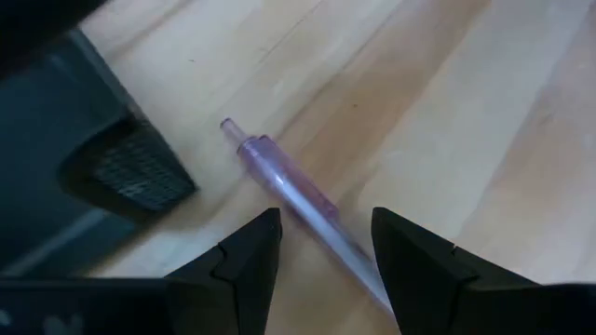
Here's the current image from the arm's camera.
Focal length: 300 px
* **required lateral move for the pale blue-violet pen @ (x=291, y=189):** left
